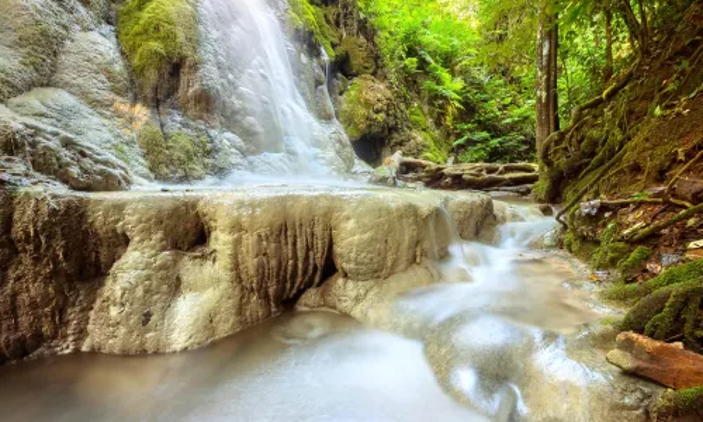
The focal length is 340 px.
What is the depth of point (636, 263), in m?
2.910
